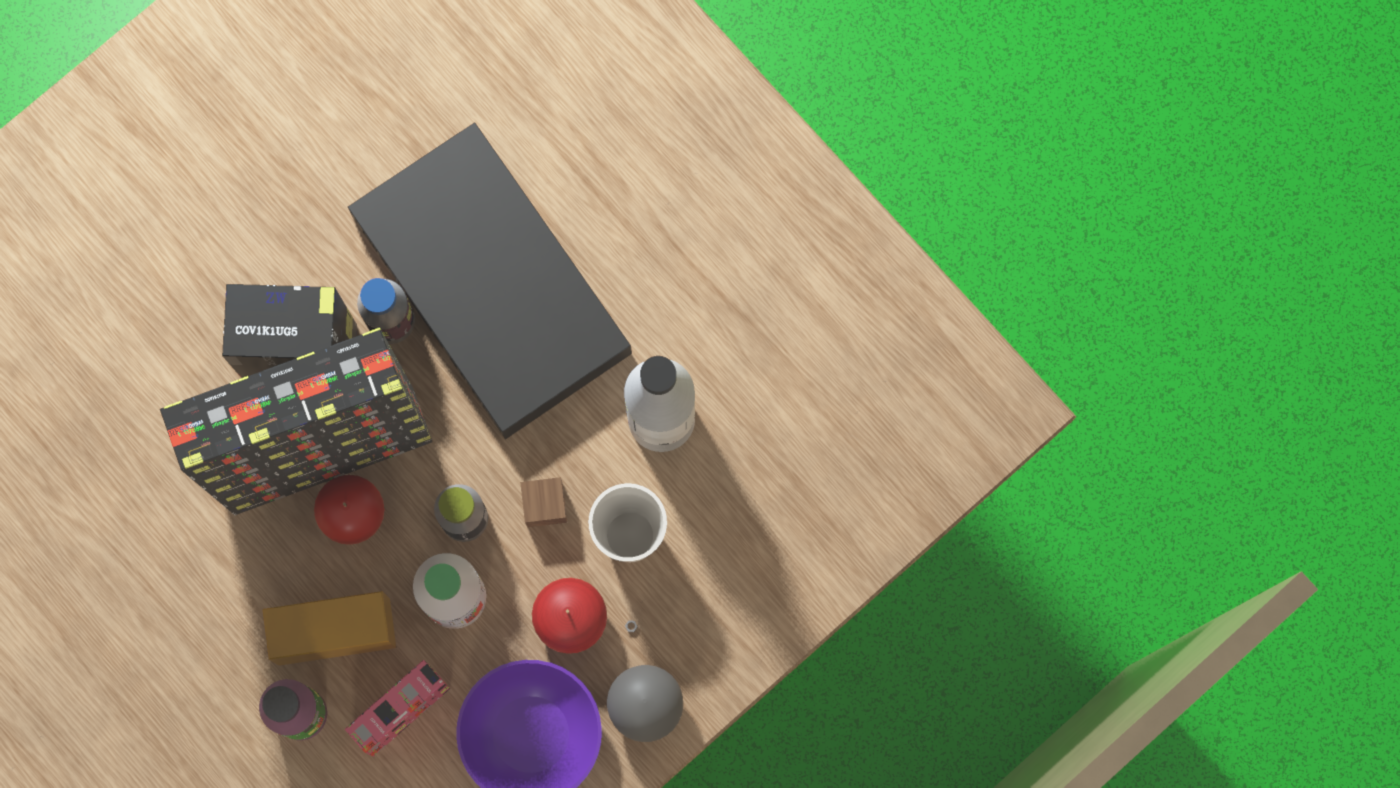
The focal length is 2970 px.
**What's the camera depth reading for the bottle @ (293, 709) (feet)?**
8.2

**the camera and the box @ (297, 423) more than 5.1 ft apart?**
Yes

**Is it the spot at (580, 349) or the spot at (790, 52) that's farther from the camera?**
spot at (790, 52)

